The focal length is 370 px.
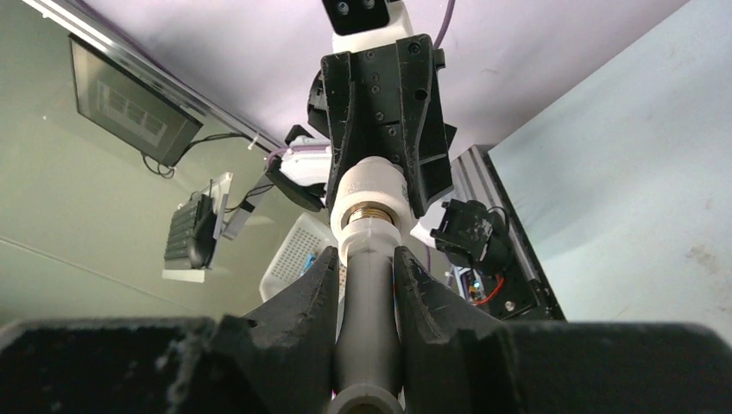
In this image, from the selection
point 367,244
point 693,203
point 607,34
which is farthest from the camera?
point 607,34

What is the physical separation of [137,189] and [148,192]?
3.0 centimetres

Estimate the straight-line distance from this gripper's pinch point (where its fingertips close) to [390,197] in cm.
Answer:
2.8

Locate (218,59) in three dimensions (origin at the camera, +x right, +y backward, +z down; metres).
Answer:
(-0.280, -0.687, -0.275)

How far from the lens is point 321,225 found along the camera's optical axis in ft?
3.437

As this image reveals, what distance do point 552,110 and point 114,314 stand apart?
5.659 ft

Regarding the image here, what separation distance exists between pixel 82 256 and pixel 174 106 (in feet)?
3.436

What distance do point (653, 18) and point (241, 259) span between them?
1.335 meters

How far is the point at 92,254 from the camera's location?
128.3 centimetres

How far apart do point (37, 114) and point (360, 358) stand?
4.045 feet

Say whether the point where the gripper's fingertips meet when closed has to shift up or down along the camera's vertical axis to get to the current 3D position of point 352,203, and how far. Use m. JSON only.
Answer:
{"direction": "up", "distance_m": 0.020}

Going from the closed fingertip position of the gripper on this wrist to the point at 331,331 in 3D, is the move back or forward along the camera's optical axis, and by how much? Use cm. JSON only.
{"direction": "back", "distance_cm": 4.1}

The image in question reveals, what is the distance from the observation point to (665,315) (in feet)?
1.345

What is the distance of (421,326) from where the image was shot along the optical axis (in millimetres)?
72

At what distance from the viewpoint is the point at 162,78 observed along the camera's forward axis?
2.219 ft

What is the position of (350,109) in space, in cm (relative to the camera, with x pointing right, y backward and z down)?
(-1.1, -23.0, -6.0)

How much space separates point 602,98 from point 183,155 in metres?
0.827

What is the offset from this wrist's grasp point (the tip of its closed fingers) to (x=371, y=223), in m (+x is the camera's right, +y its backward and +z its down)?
(0.002, -0.001, -0.011)

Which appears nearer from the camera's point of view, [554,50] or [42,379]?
[42,379]

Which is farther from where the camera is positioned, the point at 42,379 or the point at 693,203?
the point at 693,203

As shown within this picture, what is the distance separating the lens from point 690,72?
1.749 feet

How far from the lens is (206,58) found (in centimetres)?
68.2

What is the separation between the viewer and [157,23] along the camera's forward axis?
2.097ft

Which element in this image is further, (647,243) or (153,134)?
(153,134)

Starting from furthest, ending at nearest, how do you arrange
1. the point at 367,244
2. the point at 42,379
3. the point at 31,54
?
the point at 31,54, the point at 367,244, the point at 42,379

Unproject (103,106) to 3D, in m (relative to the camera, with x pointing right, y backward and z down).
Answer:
(-0.489, -0.676, -0.186)

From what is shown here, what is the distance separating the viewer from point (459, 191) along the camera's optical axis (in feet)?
2.579
